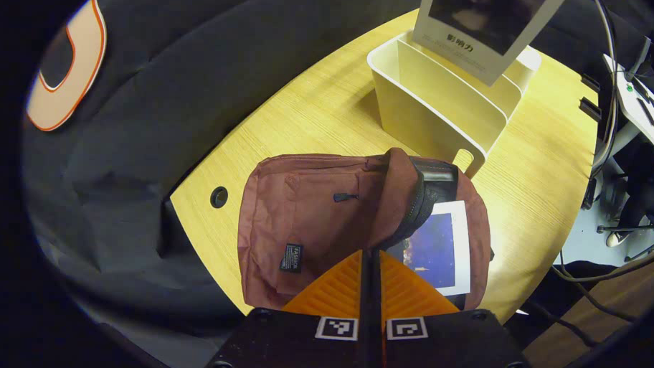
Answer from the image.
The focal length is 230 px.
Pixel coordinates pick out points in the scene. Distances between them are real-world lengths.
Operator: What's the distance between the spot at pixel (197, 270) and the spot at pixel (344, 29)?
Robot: Straight line: 83.2 centimeters.
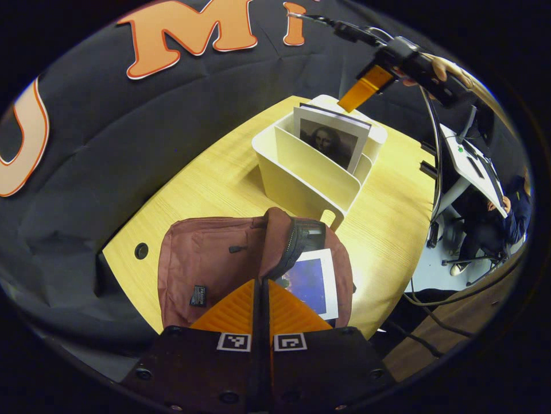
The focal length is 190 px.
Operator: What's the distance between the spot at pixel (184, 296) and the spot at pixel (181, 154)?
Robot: Straight line: 45.0 centimeters.
